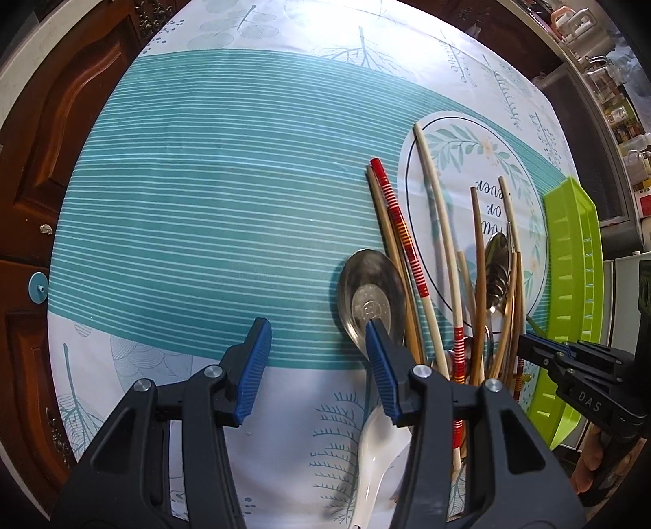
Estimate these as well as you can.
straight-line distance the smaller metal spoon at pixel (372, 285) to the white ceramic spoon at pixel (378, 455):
4.5 in
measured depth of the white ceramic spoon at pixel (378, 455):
4.8 in
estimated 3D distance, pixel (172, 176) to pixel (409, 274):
6.1 in
